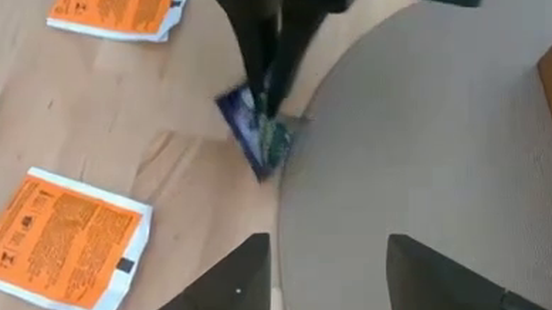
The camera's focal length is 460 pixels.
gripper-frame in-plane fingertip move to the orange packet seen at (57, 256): 13.0 cm to the left, then 6.6 cm down
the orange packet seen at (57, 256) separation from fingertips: 18.2 cm
